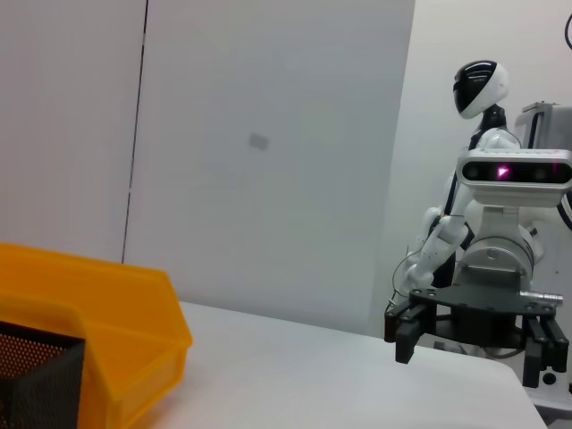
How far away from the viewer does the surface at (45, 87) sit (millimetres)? 734
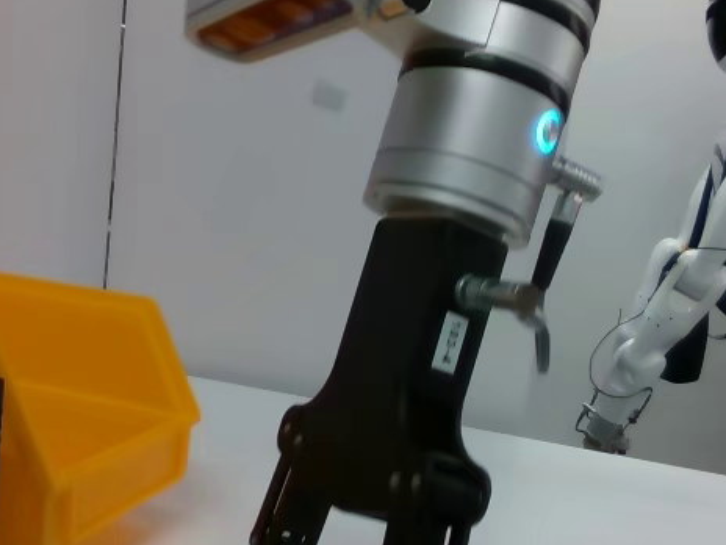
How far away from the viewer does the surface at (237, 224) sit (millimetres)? 865
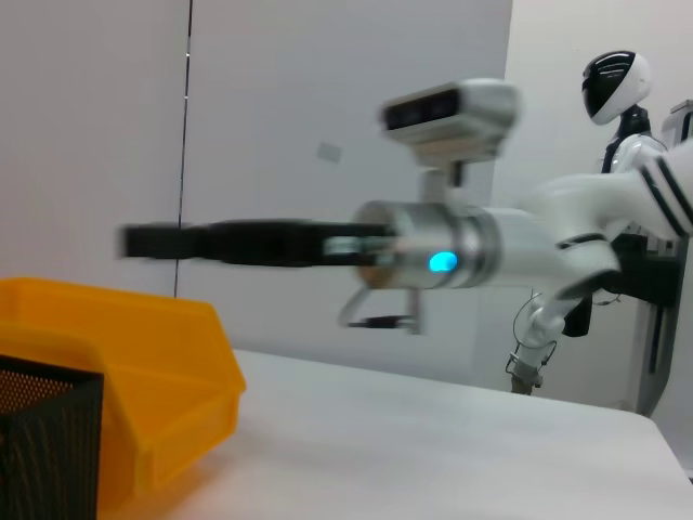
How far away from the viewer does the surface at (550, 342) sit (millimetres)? 1956
